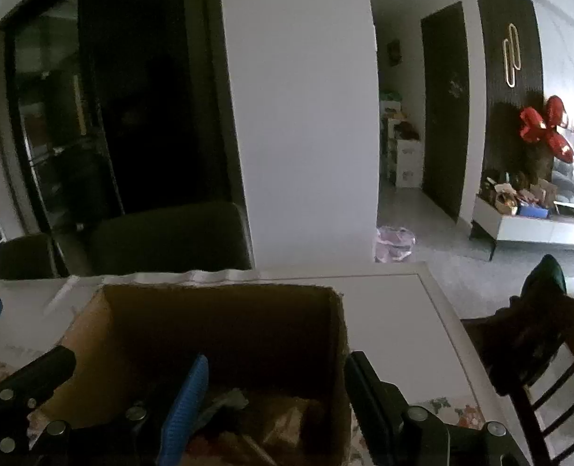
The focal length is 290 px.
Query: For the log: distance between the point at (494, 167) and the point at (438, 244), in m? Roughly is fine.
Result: 0.82
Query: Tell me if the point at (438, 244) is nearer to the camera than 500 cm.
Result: Yep.
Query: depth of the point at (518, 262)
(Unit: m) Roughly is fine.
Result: 1.73
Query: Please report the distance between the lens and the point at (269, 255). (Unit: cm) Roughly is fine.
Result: 140
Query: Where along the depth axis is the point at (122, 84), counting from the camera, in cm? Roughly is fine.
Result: 115
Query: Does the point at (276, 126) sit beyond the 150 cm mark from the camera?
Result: Nope.
